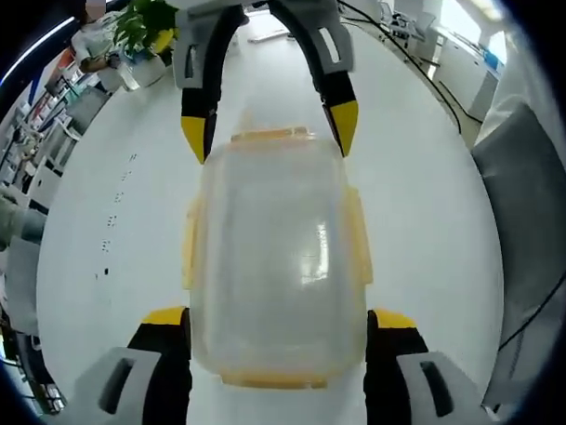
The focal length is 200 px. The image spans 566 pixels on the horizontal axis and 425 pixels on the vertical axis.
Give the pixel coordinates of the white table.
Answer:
(108,204)

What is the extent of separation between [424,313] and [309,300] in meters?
0.13

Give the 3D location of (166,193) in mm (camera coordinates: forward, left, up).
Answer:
(233, 158, 26)

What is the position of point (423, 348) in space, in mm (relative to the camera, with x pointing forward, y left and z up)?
(51, -60, -56)

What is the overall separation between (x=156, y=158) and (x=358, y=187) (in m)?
0.30

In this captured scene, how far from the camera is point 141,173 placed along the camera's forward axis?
10.27 inches

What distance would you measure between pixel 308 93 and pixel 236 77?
177 millimetres

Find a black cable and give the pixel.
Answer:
[424,73]

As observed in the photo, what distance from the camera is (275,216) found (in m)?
0.17

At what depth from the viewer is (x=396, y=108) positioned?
0.26m

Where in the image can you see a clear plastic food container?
[275,259]

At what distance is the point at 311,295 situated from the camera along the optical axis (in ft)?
0.47

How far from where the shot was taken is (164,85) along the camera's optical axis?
411 mm

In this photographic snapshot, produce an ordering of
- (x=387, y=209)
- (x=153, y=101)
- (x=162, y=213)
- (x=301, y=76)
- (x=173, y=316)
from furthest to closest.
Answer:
(x=153, y=101) > (x=301, y=76) > (x=162, y=213) > (x=387, y=209) > (x=173, y=316)

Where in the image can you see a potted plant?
(145, 22)

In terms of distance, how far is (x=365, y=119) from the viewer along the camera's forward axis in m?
0.25

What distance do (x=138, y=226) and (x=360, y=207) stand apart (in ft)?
0.92

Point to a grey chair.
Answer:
(526,222)

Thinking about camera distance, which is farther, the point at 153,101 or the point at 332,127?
the point at 153,101

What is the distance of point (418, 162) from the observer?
0.688 feet

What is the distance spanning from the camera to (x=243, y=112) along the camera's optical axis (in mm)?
279

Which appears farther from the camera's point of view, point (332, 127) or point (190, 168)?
point (190, 168)
